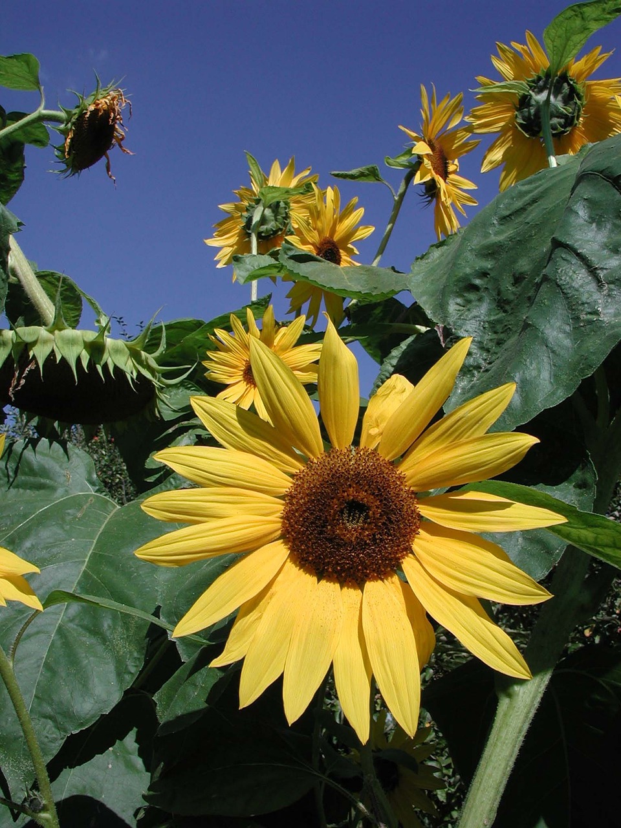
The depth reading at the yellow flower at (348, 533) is 523 mm.
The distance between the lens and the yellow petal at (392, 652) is 479 mm.
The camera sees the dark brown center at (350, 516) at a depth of 537 mm.
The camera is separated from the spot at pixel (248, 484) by 513 mm.
